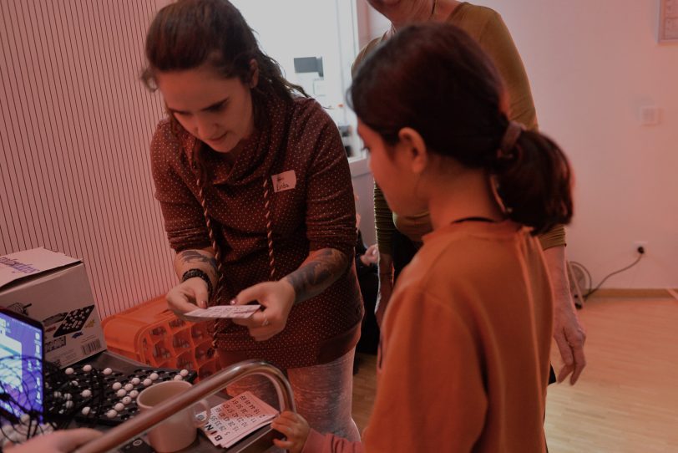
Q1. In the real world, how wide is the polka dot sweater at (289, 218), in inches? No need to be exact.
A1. 19in

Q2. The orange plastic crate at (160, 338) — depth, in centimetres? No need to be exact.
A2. 250cm

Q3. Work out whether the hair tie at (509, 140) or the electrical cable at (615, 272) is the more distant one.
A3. the electrical cable

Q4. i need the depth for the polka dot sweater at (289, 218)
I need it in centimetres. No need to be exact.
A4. 174cm

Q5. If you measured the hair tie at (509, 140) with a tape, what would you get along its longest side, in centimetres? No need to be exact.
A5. 6cm

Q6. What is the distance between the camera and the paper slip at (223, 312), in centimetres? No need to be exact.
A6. 155cm

